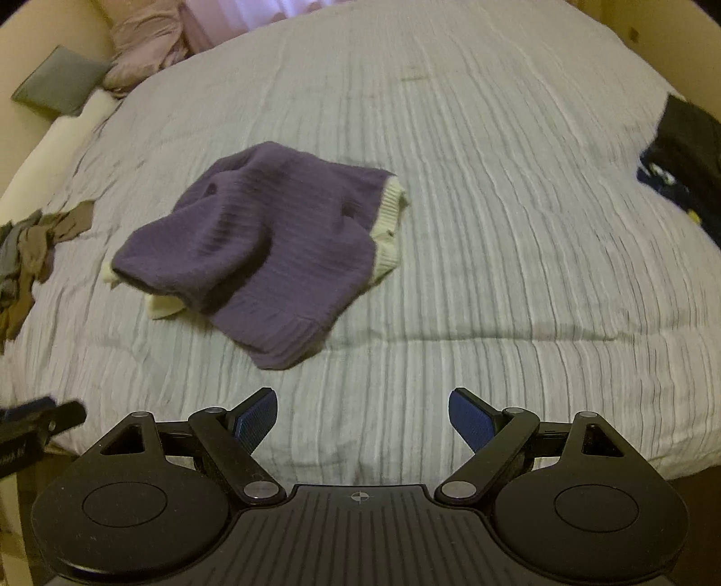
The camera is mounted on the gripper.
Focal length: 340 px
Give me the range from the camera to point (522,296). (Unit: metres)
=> Roughly 0.340 metres
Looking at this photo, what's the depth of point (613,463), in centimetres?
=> Roughly 5.6 centimetres
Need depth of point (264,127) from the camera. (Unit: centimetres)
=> Roughly 58.9 centimetres
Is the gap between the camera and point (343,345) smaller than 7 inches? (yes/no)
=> No
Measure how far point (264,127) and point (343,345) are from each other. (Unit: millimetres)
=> Roughly 501 millimetres
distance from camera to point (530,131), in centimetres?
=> Roughly 43.6 centimetres
